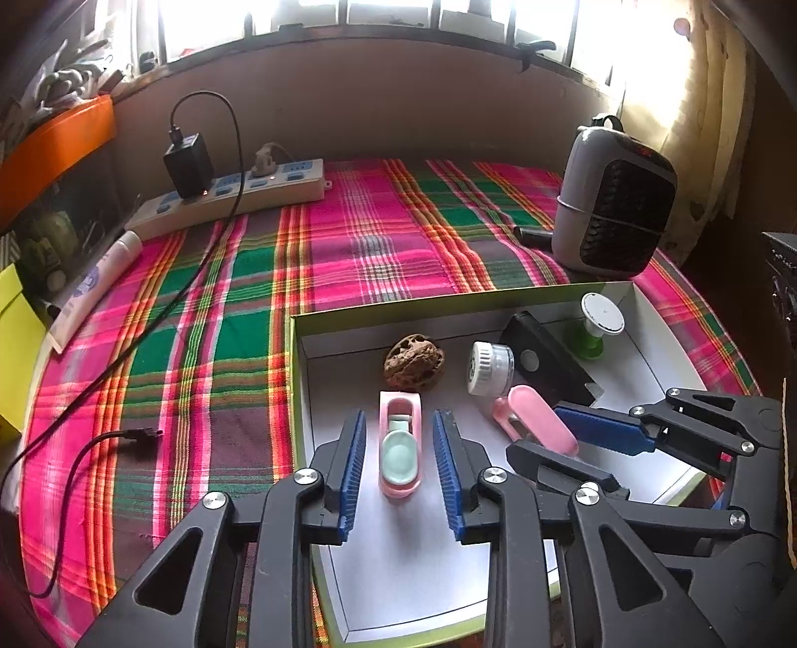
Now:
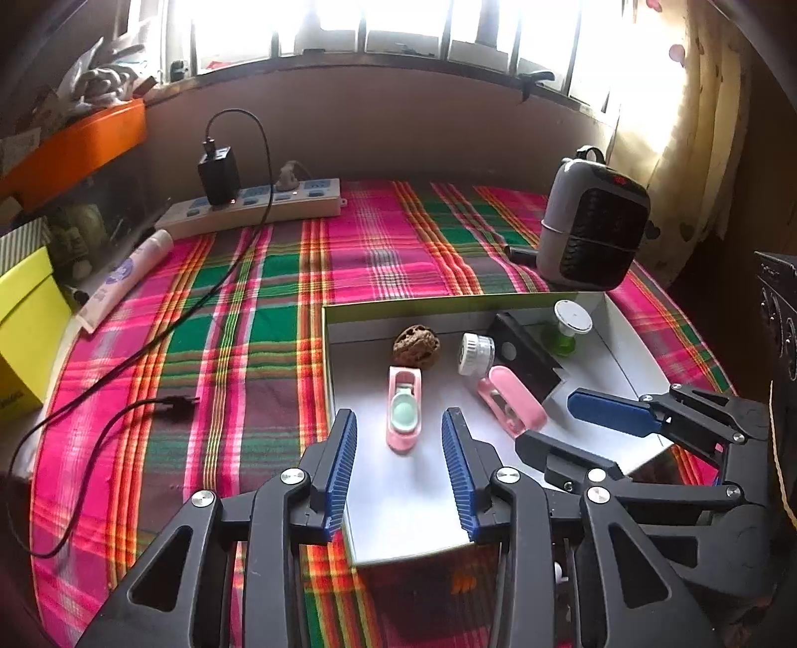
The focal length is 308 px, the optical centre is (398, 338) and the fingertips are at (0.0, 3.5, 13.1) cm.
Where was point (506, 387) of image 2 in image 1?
[529, 411]
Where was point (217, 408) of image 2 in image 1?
[182, 444]
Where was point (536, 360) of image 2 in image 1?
[563, 373]
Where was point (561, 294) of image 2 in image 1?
[587, 285]
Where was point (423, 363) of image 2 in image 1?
[423, 384]
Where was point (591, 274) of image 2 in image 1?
[613, 259]
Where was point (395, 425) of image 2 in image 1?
[388, 476]
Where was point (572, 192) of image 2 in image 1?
[592, 165]
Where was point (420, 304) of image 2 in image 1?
[419, 306]
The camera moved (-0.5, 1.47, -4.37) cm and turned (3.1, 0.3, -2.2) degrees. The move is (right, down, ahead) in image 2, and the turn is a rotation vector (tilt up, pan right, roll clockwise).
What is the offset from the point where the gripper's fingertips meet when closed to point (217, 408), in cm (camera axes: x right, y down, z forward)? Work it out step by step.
Same point in image 1: (182, 444)
Lens distortion: too large to triangulate
Depth ≈ 17.1 cm
Right of the camera ≈ -11.7 cm
Down from the camera ≈ 4.6 cm
From the fingertips = (right, down, depth) − fingertips = (-11.7, 4.6, 17.1) − (0.0, 3.5, 13.1) = (-11.7, 1.1, 4.0) cm
Would closing now pinch that exact spot? no
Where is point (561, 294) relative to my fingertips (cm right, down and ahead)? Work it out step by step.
Same point in image 1: (587, 285)
Lens distortion: too large to triangulate
Depth ≈ 22.1 cm
Right of the camera ≈ 13.1 cm
Down from the camera ≈ -3.5 cm
From the fingertips = (right, down, depth) − fingertips = (13.1, -3.5, 22.1) − (0.0, 3.5, 13.1) = (13.1, -7.0, 9.0) cm
Would closing now pinch that exact spot? no
